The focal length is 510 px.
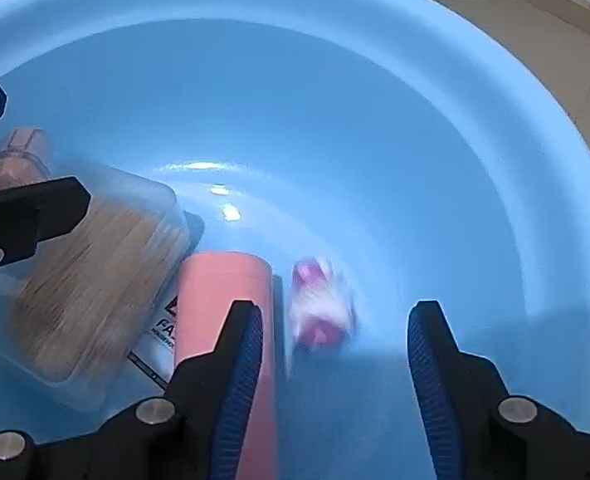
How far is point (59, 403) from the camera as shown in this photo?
174 mm

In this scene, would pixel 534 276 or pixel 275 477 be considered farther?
pixel 275 477

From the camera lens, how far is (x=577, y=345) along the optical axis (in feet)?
0.34

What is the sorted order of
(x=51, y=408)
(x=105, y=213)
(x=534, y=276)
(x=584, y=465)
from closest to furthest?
(x=584, y=465) < (x=534, y=276) < (x=51, y=408) < (x=105, y=213)

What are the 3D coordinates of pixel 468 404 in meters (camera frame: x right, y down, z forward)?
(0.029, 0.028, 0.079)

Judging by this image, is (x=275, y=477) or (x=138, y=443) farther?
(x=275, y=477)

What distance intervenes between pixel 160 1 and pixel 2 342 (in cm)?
15.2

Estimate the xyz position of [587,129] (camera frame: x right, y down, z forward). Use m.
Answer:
(0.685, -0.245, 1.031)

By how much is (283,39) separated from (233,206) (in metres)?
0.07

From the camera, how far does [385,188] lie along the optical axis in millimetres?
191

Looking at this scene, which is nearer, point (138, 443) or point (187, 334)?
point (138, 443)

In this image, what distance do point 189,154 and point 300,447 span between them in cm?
13.3

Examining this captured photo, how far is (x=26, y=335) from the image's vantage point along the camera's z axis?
0.574ft

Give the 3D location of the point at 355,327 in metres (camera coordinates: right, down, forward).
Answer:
(0.023, 0.034, 0.192)

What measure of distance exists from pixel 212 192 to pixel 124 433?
160 millimetres

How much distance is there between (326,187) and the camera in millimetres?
211

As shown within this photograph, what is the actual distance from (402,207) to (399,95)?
0.136ft

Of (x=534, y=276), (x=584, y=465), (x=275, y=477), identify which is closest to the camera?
(x=584, y=465)

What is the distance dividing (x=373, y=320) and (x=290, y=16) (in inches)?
4.86

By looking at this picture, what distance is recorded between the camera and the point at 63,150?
207 millimetres

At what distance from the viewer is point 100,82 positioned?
0.20 meters

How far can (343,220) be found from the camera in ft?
0.68

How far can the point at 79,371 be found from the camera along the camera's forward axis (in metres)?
0.17
